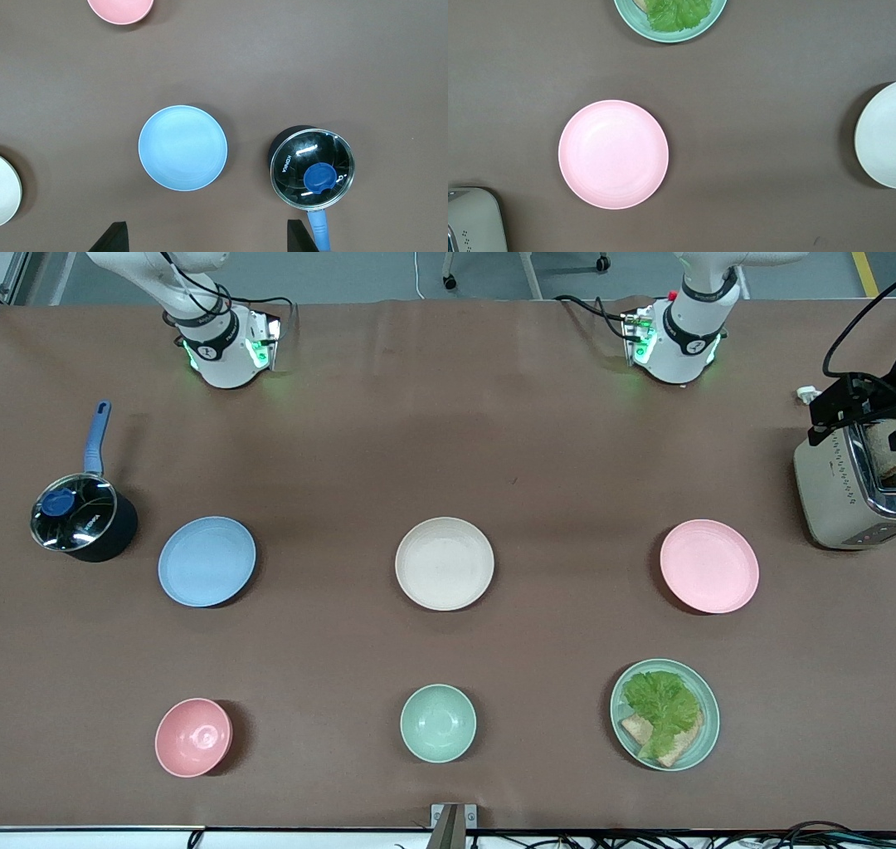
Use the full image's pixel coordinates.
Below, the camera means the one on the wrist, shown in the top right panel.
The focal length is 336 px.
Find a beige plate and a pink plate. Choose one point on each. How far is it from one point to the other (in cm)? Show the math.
Beige plate: at (884, 135), depth: about 59.0 cm
Pink plate: at (613, 154), depth: about 62.3 cm
Offset in the image plane: about 48.5 cm
Depth offset = 62.3 - 59.0 = 3.3 cm
Straight-line distance = sqrt(offset in the image plane^2 + depth offset^2) = sqrt(48.5^2 + 3.3^2) = 48.6 cm
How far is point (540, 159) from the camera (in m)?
0.634
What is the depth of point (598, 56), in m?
0.599
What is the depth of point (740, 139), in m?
0.616
